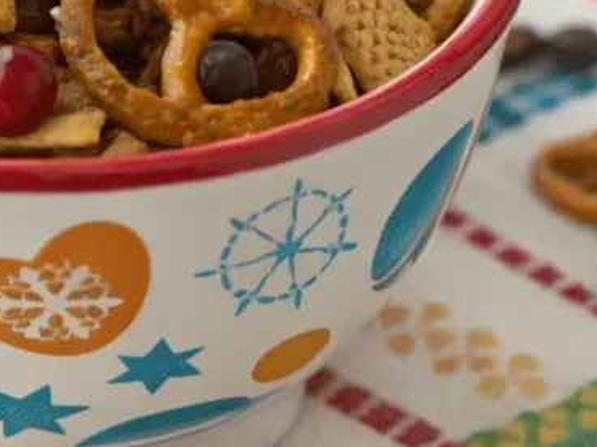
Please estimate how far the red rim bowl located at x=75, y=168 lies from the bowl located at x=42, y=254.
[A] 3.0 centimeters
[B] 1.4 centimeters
[B]
